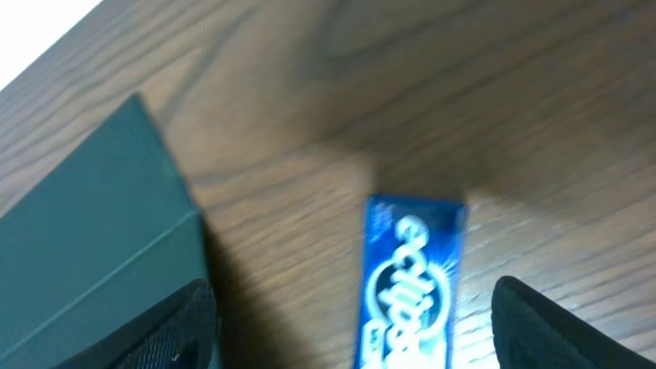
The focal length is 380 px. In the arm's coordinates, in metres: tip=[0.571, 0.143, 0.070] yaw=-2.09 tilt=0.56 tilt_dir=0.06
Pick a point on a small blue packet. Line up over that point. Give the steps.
Small blue packet: pixel (410, 288)
Where the gripper would land: (394, 264)
Error right in the image ≈ 0.006 m
Error up in the image ≈ -0.008 m
Image right, in the arm's axes = (cos(yaw), sin(yaw)) = (cos(-2.09), sin(-2.09)) = (-0.496, -0.868)
Image up, in the arm's axes = (-sin(yaw), cos(yaw)) = (0.868, -0.496)
Move = error right · image right + error up · image up = 0.006 · (-0.496, -0.868) + (-0.008) · (0.868, -0.496) = (-0.010, -0.001) m
Target = tip + move = (0.571, 0.143) + (-0.010, -0.001) = (0.561, 0.142) m
Distance to move = √((-0.010)² + (-0.001)²) = 0.010 m
Lined up already (within 0.02 m)? 0.010 < 0.02, so yes
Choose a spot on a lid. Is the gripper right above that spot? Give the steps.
Lid: pixel (82, 252)
Where the gripper would land: (394, 264)
Error right in the image ≈ -0.194 m
Error up in the image ≈ -0.013 m (as if seen from straight overhead; perspective puts the point's pixel above the landing spot)
Image right, in the arm's axes = (cos(yaw), sin(yaw)) = (cos(-2.09), sin(-2.09)) = (-0.496, -0.868)
Image up, in the arm's axes = (-sin(yaw), cos(yaw)) = (0.868, -0.496)
Move = error right · image right + error up · image up = -0.194 · (-0.496, -0.868) + (-0.013) · (0.868, -0.496) = (0.085, 0.175) m
Target = tip + move = (0.571, 0.143) + (0.085, 0.175) = (0.656, 0.318) m
Distance to move = √(0.085² + 0.175²) = 0.195 m
Lined up (within 0.02 m)? 0.195 ≥ 0.02, so no
